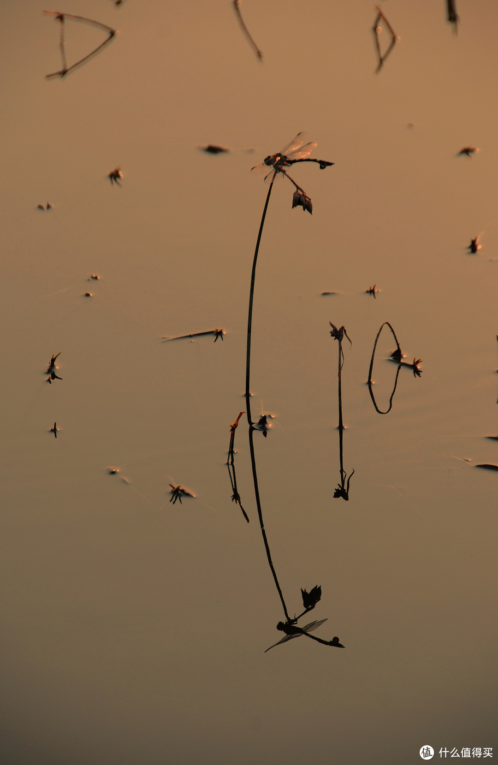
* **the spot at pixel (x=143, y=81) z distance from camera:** 45.1 cm
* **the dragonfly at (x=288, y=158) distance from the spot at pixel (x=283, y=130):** 4.2 cm
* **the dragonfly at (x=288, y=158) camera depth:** 42.5 cm
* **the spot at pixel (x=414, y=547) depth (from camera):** 43.2 cm
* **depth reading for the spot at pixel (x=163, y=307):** 44.8 cm
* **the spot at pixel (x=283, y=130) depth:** 44.9 cm
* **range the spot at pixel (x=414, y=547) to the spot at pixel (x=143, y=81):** 43.8 cm
